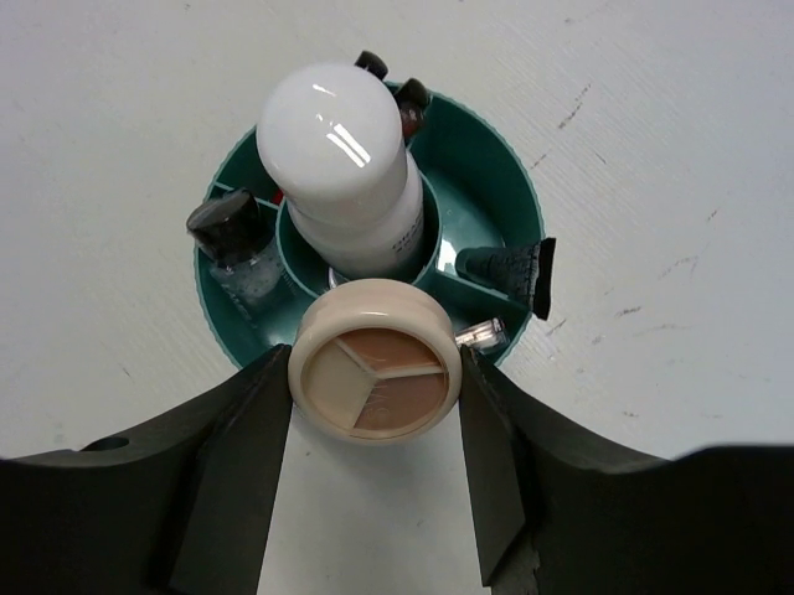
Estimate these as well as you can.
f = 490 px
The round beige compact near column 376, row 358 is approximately 4.6 centimeters in width.
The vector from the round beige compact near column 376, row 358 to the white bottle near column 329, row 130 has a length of 6.2 centimeters.
